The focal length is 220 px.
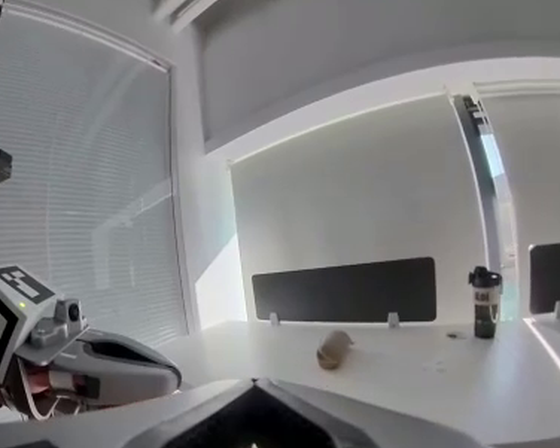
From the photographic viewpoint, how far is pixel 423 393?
33.8 cm

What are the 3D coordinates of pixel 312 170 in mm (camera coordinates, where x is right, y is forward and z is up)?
(167, 1187, 281)

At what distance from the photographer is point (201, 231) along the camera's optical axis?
1.193 m

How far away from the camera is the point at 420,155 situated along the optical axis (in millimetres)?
955

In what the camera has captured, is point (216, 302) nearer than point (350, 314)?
No

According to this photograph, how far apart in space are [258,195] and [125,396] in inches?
48.86

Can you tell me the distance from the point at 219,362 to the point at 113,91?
132.5 cm

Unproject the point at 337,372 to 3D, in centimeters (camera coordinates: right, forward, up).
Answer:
(15.5, 48.7, -37.0)

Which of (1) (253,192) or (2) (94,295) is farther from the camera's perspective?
(1) (253,192)

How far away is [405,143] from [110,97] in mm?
1409

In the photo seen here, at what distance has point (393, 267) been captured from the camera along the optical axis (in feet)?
2.563

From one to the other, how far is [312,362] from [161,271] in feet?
2.512

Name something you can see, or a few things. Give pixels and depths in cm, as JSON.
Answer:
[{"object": "case", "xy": [335, 349], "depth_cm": 54.9}]

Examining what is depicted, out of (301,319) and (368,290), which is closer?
(368,290)

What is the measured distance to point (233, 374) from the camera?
0.521m

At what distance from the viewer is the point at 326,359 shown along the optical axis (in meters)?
0.516

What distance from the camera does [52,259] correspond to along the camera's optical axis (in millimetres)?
570

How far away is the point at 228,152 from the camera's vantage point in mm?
1366
